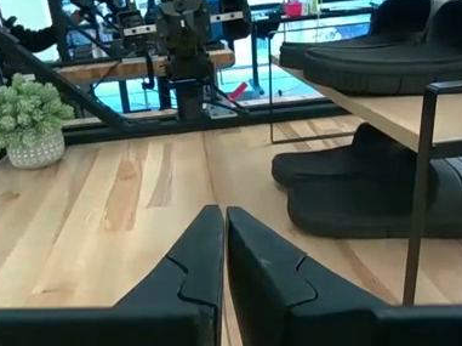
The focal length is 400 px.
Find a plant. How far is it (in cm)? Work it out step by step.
Location: (20, 113)
Endpoints: (1, 87), (35, 144)
Apparent size = √((35 - 1)² + (144 - 87)²) = 66 px
Real size ≈ 10.4 cm
Depth = focal length · real size / apparent size = 400 · 10.4 / 66 = 63.0 cm
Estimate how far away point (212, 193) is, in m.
0.52
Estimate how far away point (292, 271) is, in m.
0.07
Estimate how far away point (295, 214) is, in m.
0.41
